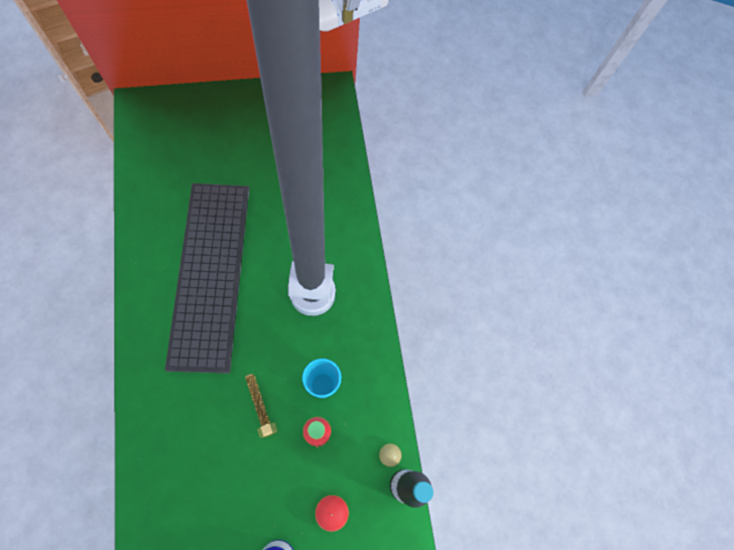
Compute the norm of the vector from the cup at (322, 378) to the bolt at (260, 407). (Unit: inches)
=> 5.4 in.
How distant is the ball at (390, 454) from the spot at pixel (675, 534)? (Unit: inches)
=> 58.5 in.
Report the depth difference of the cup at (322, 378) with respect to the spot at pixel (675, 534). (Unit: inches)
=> -30.3 in.
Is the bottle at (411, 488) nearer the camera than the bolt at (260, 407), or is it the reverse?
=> The bottle.
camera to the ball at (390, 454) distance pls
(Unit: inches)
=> 39.6 in.
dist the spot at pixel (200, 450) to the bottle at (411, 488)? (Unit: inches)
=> 17.4 in.
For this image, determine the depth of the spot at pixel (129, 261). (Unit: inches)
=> 45.2 in.
